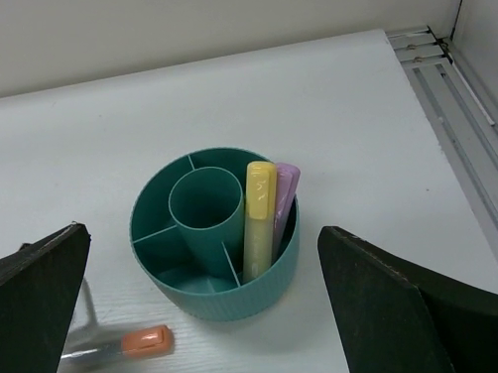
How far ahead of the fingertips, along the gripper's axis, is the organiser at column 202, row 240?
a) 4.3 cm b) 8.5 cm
b
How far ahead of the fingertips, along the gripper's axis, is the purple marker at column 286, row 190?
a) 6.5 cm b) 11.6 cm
b
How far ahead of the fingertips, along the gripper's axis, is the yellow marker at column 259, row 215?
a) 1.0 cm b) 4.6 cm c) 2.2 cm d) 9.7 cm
d
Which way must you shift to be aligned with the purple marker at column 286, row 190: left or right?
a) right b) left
a
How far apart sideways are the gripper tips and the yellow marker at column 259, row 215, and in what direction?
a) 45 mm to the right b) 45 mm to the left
a
